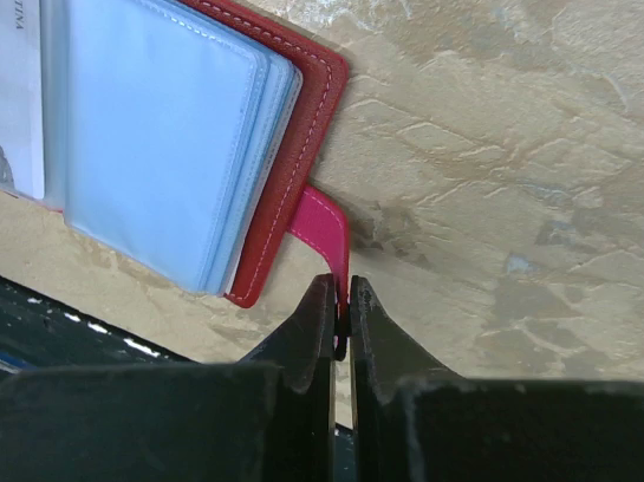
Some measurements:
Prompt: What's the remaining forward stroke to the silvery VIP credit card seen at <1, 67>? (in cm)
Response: 4.6 cm.

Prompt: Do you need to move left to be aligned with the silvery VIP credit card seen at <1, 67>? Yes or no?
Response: Yes.

